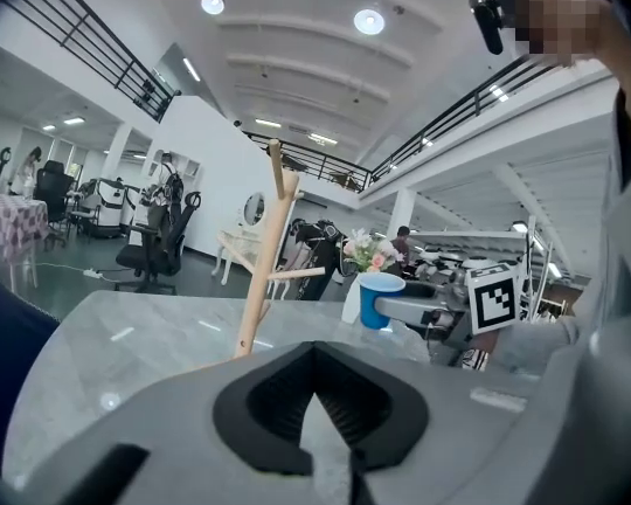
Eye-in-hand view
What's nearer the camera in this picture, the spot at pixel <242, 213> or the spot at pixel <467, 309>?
The spot at pixel <467, 309>
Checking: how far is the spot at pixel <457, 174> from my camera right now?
Around 1.82m
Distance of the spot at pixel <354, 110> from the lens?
Around 5.27m
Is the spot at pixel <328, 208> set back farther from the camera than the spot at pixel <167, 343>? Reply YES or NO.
YES
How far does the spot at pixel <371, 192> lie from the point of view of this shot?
Around 4.31m
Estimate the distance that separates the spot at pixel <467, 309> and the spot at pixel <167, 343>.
Around 0.50m
